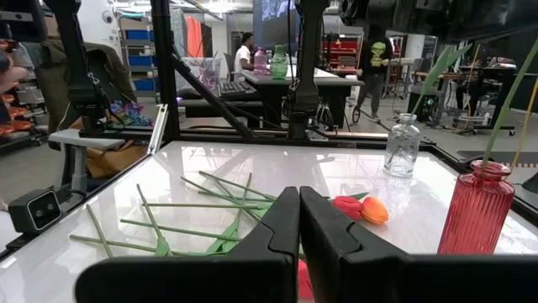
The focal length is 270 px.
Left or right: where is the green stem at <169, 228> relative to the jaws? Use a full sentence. The lateral correction needed for the green stem at <169, 228> is to the left.
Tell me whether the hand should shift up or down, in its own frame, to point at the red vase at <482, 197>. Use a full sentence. To aim directly at the red vase at <482, 197>, the end effector must shift, in its own frame, down.
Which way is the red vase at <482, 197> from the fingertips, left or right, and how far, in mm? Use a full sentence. Compared with the fingertips, the red vase at <482, 197> sits off to the side by 211 millimetres right.
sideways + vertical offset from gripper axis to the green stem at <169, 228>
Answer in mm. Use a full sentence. Aligning the claw with the green stem at <169, 228> in gripper coordinates takes 159 millimetres left and 184 millimetres down.
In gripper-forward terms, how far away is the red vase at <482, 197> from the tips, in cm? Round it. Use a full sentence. The forward offset of the red vase at <482, 197> from the gripper's fingertips along the approach axis is 15 centimetres.
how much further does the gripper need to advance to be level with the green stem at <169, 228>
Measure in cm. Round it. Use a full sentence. The forward distance from the fingertips along the tool axis to the green stem at <169, 228> is 23 centimetres.
